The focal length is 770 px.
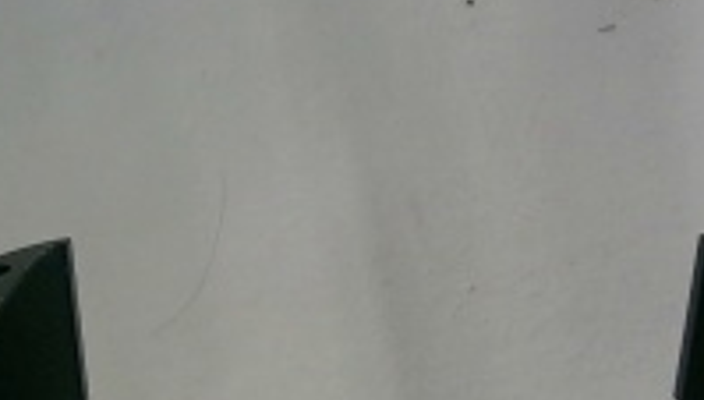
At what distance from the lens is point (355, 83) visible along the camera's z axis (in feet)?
0.764

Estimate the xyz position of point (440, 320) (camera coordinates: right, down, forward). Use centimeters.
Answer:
(2.8, 3.9, 24.8)

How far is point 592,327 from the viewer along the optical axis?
0.251 m

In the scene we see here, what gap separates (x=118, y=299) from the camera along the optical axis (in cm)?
24.2

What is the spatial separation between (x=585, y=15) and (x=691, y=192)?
6.4cm

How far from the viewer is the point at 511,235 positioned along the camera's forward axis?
24.4 cm

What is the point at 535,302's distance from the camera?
24.8 cm

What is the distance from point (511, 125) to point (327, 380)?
10.0 centimetres

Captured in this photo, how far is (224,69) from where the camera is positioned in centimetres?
23.1

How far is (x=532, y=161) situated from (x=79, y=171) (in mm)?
139

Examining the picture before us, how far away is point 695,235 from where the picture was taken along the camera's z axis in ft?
0.808

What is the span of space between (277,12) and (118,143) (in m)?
0.063

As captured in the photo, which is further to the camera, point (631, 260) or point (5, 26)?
point (631, 260)

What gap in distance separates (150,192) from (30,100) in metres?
0.046

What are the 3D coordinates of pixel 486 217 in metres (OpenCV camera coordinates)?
(0.041, 0.006, 0.242)

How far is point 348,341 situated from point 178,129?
8.6 cm

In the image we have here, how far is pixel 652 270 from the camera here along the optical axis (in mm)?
248

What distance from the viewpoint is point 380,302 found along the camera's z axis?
0.808 feet

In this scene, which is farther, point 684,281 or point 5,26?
point 684,281

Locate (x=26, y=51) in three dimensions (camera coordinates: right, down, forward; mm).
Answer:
(-98, -45, 227)

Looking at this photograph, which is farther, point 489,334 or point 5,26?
point 489,334
